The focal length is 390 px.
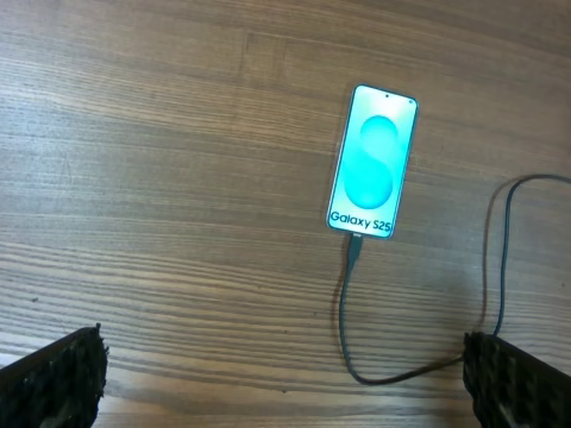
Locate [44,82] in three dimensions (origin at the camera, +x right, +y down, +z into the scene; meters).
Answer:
(-0.212, -0.116, 0.340)

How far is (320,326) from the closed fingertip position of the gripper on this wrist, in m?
0.309

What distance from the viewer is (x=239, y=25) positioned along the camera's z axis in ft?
1.202

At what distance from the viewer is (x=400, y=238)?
40.2 cm

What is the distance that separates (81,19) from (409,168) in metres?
0.341

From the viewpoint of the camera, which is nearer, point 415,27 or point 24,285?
point 24,285

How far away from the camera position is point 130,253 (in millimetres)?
358

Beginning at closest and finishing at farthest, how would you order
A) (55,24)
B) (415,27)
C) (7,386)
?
(7,386)
(55,24)
(415,27)

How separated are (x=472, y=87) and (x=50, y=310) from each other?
18.67 inches

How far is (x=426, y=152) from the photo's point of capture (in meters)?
0.404

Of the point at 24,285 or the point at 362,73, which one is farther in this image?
the point at 362,73

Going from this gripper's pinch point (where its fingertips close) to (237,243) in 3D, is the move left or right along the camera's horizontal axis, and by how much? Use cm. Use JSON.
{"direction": "left", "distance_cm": 4.7}

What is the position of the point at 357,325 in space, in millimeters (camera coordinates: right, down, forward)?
(75, 115, 399)

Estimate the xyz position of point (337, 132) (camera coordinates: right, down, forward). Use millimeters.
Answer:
(52, -82, 387)

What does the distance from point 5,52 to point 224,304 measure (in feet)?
0.966

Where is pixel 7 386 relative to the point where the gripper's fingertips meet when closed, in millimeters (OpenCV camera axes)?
(-48, -5, -30)

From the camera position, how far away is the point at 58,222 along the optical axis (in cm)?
34.6

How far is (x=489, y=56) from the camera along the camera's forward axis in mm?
412

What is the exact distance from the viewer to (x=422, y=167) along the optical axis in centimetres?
40.4

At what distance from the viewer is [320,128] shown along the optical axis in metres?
0.383

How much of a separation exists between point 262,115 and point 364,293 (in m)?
0.207

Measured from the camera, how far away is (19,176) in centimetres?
33.9

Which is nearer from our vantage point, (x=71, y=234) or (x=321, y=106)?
(x=71, y=234)

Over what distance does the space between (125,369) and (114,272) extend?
92 mm

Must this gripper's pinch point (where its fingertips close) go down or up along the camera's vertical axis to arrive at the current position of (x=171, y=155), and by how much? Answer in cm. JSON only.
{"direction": "up", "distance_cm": 8.9}

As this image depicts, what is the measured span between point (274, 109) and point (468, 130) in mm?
211

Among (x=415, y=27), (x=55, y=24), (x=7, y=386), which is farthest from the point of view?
(x=415, y=27)
